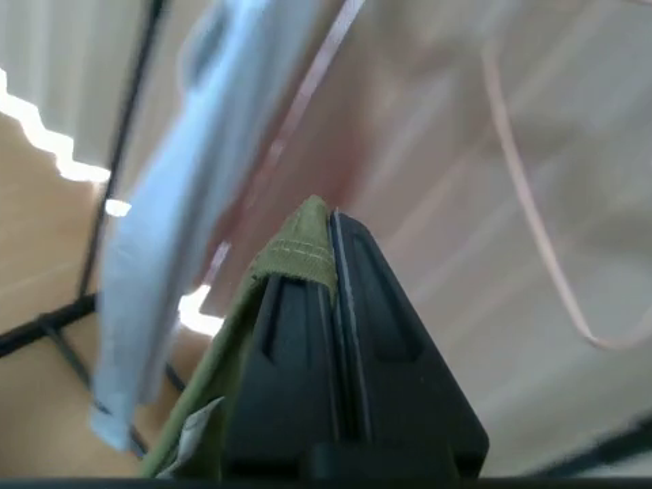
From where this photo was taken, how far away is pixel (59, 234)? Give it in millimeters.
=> 1005
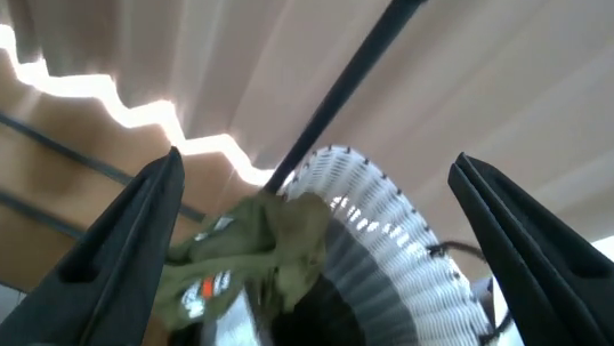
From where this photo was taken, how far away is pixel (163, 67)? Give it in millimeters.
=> 767
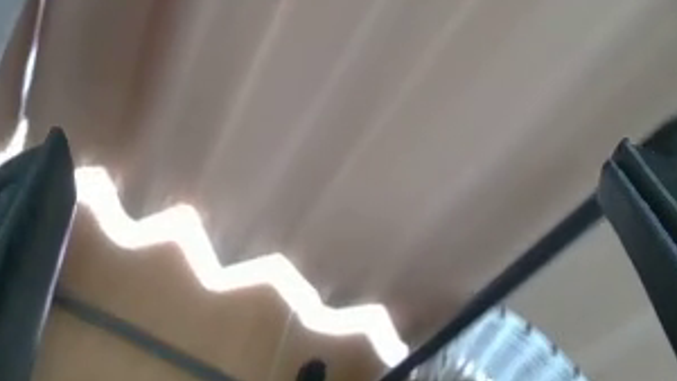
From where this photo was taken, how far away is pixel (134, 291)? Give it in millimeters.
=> 1115
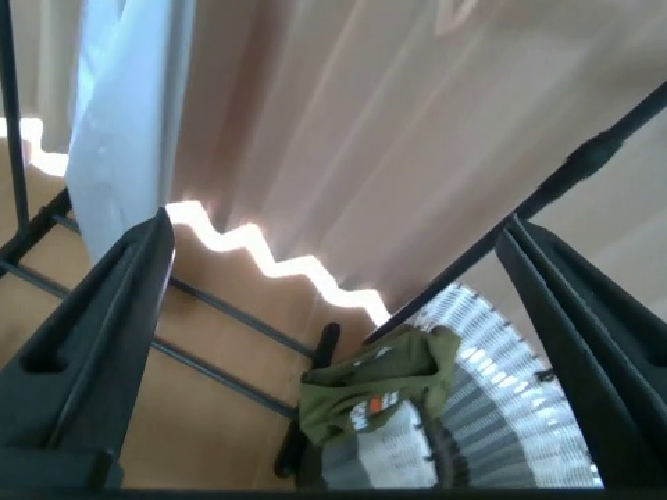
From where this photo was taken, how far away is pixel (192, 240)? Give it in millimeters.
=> 1101
